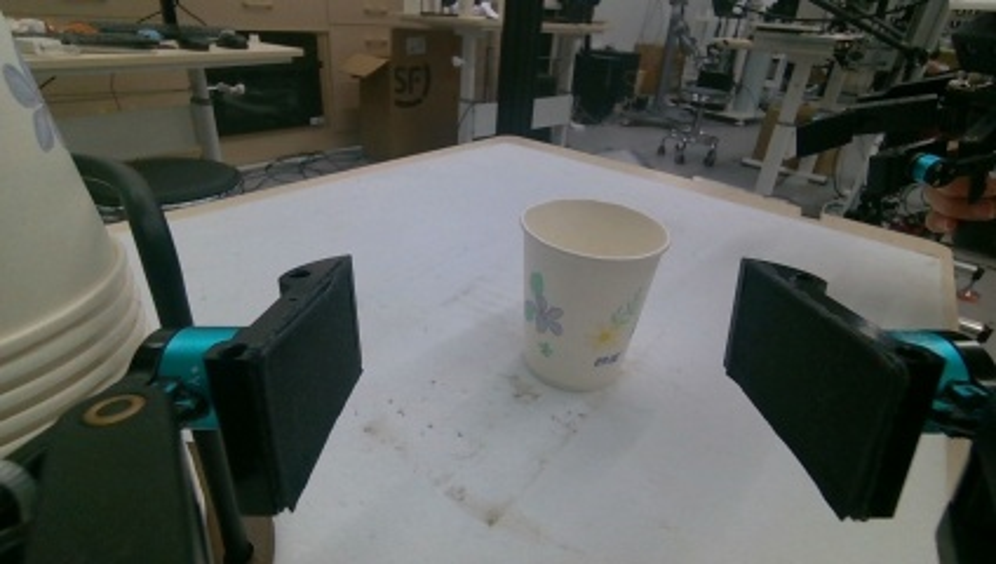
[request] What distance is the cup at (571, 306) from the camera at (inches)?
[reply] 9.2 inches.
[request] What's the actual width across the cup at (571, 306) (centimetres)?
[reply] 5.6 centimetres.
